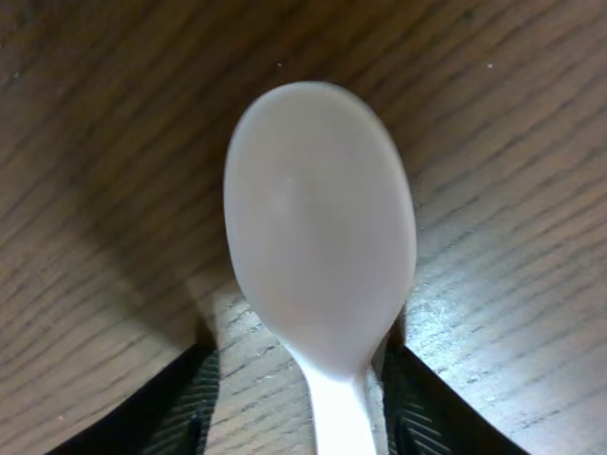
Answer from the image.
Point (70, 369) or point (176, 85): which one is farther away from the camera?

Point (70, 369).

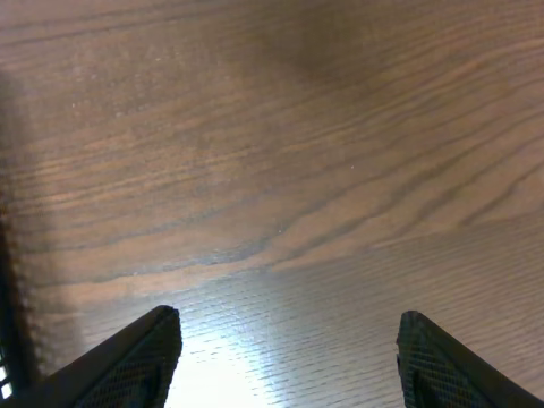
Point (452, 376) or point (274, 295): which one is farther away from the camera?

Point (274, 295).

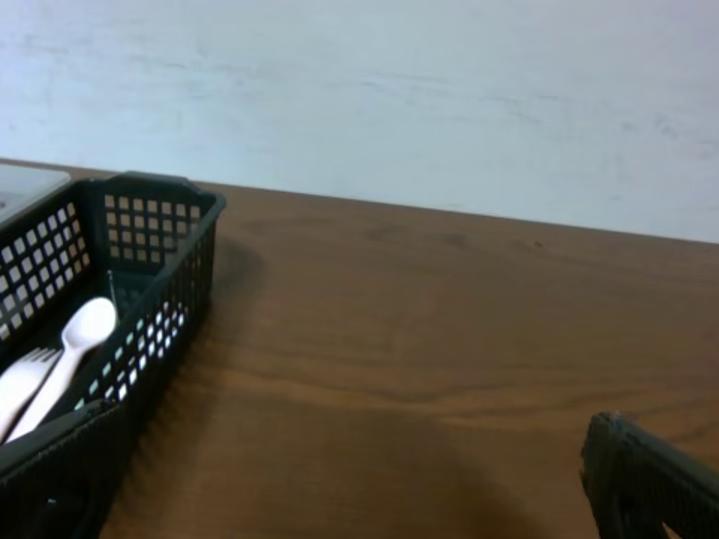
Point (279, 306) or point (504, 262): which one is farther away from the camera?

Point (504, 262).

